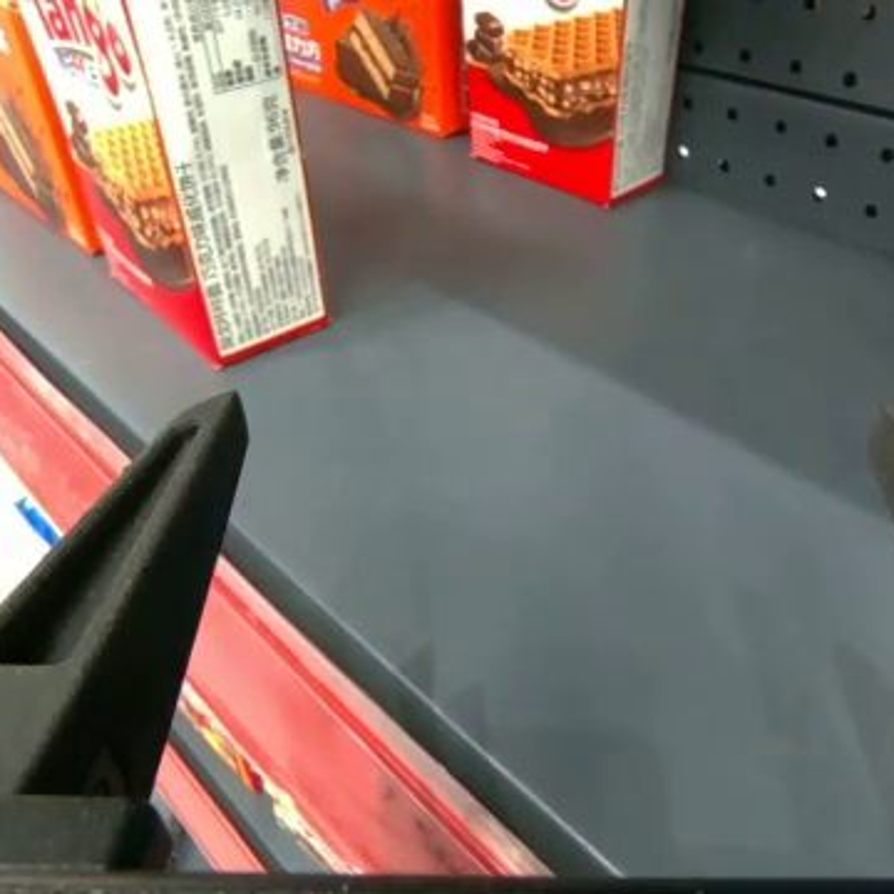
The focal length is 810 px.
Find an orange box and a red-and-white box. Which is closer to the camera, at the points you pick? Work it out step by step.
Orange box: pixel (373, 48), depth ≈ 54.3 cm
Red-and-white box: pixel (567, 58), depth ≈ 42.3 cm
Depths: 42.3 < 54.3
Closer: red-and-white box
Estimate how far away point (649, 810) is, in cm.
18.9
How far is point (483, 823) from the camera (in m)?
0.184
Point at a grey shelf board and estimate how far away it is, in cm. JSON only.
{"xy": [562, 522], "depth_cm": 25.9}
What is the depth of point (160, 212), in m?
0.304
